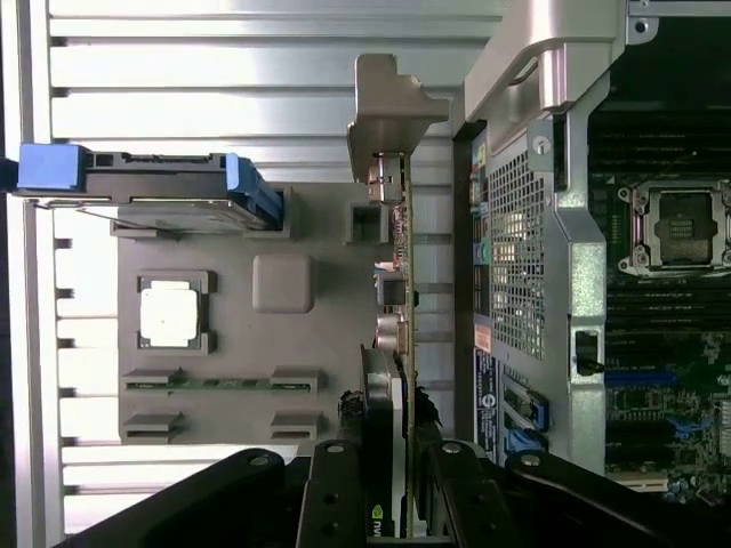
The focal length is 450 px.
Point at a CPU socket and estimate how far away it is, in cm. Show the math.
Position in the image: (679, 217)
Edge pixels: (674, 180), (674, 276)
Apparent size = 276 - 180 = 96 px
True size ≈ 7.5 cm
Distance from the camera = focal length * true size / apparent size = 450 * 7.5 / 96 = 35.2 cm
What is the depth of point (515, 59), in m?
0.216
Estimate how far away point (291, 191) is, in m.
0.324
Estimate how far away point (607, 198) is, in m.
0.349
